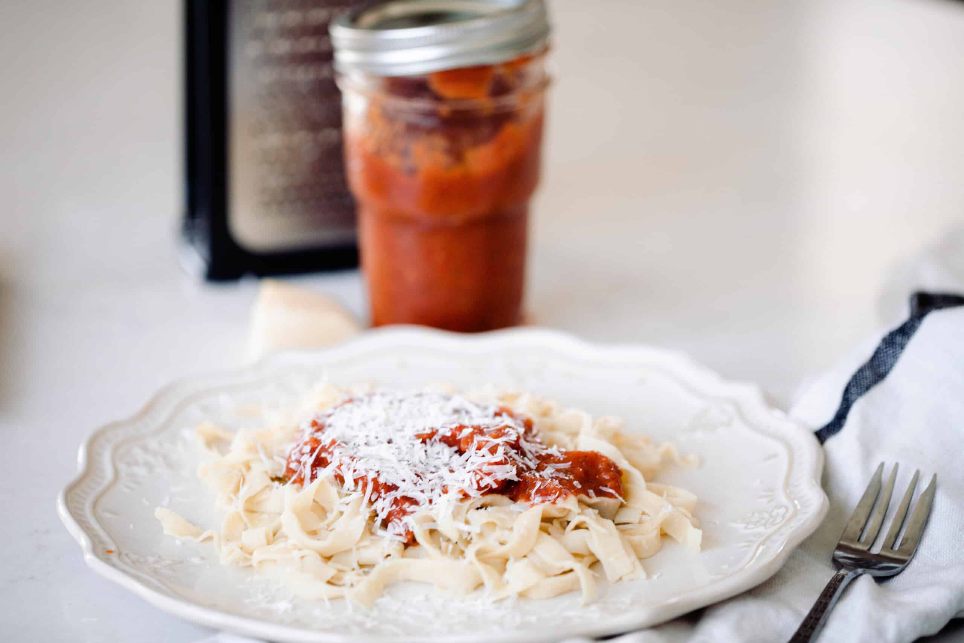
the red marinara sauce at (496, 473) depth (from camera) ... 50.6 centimeters.
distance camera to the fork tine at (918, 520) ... 51.6 centimeters.
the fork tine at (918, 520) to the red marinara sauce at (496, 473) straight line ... 13.9 centimeters.
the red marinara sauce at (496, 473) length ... 11.0 centimeters.
